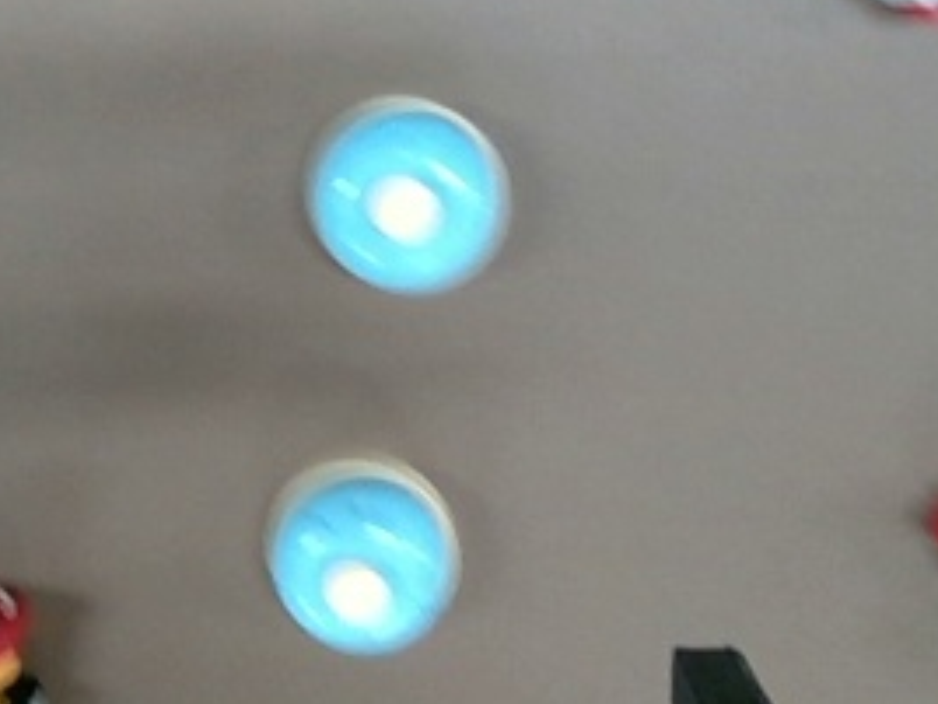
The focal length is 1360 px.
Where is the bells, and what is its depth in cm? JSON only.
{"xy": [362, 555], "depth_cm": 43.9}
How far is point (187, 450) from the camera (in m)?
0.474
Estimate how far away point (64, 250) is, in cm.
46.6
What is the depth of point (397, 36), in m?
0.450
